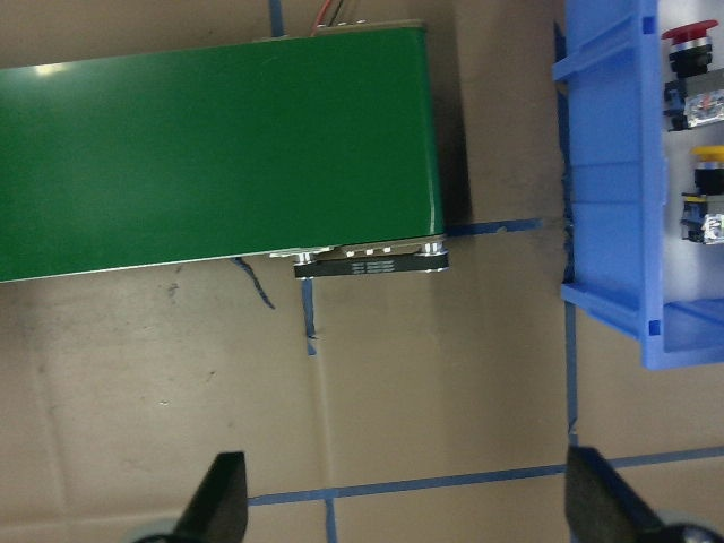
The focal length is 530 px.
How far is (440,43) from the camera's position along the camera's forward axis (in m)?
0.444

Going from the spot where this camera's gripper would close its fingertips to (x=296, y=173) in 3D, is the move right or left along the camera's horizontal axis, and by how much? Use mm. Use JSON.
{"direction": "left", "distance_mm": 62}

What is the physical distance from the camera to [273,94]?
38.1cm

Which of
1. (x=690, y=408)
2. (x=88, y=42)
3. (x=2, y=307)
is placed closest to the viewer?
(x=88, y=42)

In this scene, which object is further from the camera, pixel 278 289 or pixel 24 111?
pixel 278 289

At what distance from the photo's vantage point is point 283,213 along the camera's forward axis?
0.392 meters

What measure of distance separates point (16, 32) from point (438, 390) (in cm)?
47.4

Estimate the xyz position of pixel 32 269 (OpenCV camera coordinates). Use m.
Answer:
(-0.246, -0.001, 0.389)

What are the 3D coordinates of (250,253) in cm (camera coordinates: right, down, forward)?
(-8.5, -1.3, 39.5)

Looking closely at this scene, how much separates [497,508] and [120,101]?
19.04 inches

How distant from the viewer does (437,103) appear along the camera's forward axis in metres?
0.451

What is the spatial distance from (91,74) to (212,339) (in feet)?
0.765

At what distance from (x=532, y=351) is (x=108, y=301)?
386mm

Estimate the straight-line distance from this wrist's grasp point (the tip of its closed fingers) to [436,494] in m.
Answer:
0.383

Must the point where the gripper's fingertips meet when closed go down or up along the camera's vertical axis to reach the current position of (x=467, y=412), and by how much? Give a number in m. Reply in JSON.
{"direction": "down", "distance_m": 0.075}

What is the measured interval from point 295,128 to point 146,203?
0.403 feet

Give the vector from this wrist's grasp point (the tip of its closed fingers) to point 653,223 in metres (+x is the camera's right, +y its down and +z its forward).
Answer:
(0.175, -0.089, 0.179)

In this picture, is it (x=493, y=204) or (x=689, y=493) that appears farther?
(x=689, y=493)

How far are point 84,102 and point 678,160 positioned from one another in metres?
0.466

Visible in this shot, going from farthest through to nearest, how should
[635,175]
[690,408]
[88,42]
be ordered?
[690,408]
[88,42]
[635,175]

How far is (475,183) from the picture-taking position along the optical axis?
0.463 m

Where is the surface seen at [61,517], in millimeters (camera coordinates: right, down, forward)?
(-285, 232, 492)

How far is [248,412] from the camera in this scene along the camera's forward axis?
485mm

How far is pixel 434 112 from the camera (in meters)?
0.452

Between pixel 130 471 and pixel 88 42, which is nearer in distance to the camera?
pixel 88 42

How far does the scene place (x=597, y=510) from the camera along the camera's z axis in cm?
12.5

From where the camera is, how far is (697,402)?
0.504 meters
